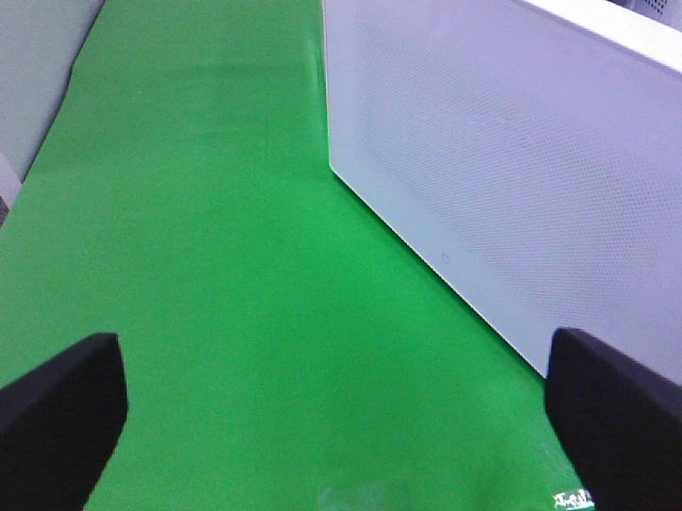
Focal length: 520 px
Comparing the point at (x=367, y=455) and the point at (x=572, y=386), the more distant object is the point at (x=367, y=455).
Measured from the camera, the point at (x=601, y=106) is 25.2 cm away.
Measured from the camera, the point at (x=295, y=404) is 37.6 cm away.
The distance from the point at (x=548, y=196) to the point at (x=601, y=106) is 6.5 cm.
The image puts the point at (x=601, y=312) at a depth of 30.8 cm.
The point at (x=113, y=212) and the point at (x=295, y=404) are 27.6 cm apart.
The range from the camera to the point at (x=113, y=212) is 51.7 cm.
